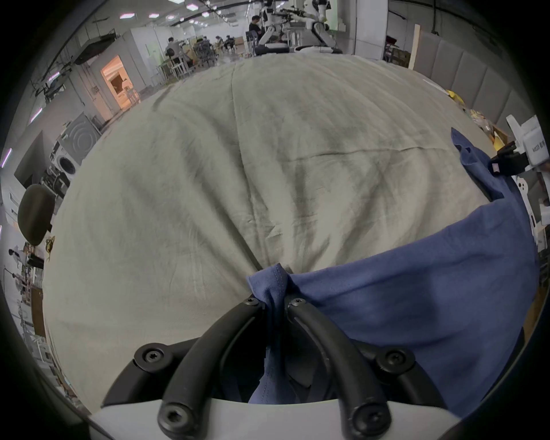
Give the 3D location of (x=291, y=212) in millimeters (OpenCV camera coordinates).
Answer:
(11, -6, 111)

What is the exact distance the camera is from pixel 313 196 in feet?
0.38

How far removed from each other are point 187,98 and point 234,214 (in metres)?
0.36

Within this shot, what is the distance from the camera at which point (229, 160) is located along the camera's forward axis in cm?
13.9

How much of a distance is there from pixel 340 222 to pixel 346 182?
0.04 metres

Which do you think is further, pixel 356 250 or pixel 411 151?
pixel 411 151

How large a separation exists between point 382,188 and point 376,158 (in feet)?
0.12

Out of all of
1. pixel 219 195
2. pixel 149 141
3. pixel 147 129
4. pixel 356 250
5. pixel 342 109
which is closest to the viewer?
pixel 356 250

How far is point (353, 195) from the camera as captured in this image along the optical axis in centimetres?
11.2

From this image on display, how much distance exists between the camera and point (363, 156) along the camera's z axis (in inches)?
5.09

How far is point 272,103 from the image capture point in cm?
18.6

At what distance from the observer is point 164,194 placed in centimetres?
13.2

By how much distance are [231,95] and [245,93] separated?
0.090ft

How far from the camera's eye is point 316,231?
0.10m

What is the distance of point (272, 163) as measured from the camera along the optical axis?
0.13 metres

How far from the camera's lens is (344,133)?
0.14 metres

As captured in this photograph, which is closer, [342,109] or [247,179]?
[247,179]

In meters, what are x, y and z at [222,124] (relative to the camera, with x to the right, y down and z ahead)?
(-0.066, -0.119, 0.173)

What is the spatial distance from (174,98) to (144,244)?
0.41 metres

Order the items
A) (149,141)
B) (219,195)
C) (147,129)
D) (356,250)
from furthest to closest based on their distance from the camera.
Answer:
(147,129) → (149,141) → (219,195) → (356,250)

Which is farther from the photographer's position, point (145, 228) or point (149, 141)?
point (149, 141)

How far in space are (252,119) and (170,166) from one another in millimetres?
109

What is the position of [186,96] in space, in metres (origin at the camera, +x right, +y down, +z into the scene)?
(-0.211, -0.293, 0.274)
